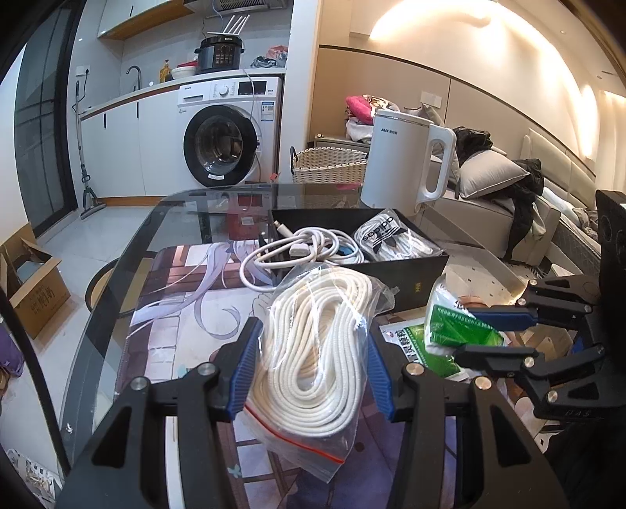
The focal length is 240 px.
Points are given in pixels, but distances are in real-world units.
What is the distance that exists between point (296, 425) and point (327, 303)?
2.40 inches

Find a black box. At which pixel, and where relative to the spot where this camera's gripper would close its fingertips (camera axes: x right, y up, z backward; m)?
(407,274), offset (0.094, 0.021, -0.092)

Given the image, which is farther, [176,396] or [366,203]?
[366,203]

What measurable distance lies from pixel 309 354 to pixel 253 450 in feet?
0.33

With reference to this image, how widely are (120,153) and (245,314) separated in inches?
74.22

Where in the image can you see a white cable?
[305,247]

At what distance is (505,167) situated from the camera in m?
0.98

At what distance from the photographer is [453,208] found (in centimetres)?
108.4

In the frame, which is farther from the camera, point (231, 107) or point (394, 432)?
point (231, 107)

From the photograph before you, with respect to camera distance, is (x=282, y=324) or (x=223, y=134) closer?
(x=282, y=324)

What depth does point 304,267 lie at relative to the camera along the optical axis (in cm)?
14.5

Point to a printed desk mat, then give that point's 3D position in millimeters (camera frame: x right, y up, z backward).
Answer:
[188, 298], at (-139, -43, -244)

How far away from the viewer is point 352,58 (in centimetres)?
127.4

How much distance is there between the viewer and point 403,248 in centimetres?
24.6

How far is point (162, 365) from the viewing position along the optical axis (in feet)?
0.56

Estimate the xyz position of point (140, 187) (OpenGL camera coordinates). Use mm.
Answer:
(-1276, 542, -1396)

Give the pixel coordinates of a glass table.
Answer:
[117,274]

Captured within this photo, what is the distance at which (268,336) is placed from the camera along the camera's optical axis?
11.2cm

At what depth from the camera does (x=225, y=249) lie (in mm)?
330

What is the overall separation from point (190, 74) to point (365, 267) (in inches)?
62.47

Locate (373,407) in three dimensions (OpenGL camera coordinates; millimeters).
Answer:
(49, -118, -163)
